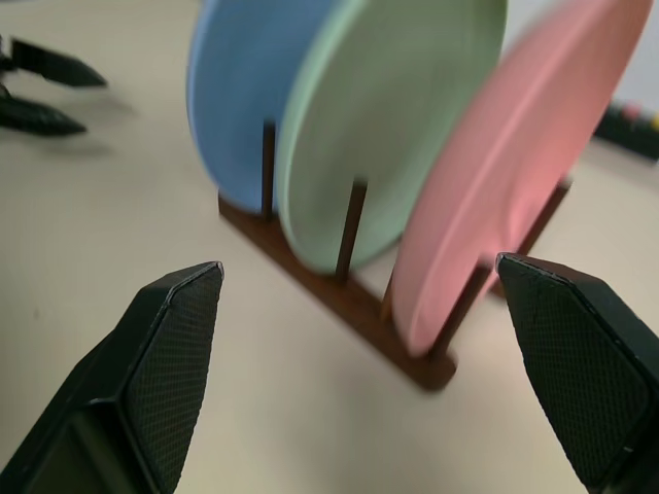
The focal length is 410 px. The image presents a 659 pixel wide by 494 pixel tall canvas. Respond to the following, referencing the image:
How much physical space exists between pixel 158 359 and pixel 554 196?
0.792ft

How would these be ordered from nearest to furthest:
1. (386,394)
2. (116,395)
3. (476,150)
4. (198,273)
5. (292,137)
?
(116,395) → (198,273) → (476,150) → (292,137) → (386,394)

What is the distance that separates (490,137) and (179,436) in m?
0.107

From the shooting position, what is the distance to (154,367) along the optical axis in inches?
2.51

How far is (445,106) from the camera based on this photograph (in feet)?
0.854

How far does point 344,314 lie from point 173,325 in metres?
0.192

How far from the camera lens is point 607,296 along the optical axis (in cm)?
7.0

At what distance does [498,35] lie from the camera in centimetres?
24.1

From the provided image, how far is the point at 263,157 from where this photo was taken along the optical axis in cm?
25.6

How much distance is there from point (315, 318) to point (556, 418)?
0.643ft

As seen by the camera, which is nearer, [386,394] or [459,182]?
[459,182]

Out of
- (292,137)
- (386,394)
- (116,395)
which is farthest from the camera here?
(386,394)

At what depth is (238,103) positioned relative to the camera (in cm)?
23.6

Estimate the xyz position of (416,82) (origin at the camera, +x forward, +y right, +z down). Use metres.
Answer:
(0.235, 0.054, -0.095)

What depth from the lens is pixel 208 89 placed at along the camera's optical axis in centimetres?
21.8

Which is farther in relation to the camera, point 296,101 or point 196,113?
point 196,113

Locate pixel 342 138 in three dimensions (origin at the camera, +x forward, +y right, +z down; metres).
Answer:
(0.211, 0.010, -0.056)

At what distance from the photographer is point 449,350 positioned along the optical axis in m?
0.256

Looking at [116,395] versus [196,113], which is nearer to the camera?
[116,395]

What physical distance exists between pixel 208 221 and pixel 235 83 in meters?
0.126

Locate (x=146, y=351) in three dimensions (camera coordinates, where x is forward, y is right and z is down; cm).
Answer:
(6.2, -2.7, 1.6)

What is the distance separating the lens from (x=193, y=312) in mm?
81

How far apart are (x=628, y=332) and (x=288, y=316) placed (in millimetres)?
216
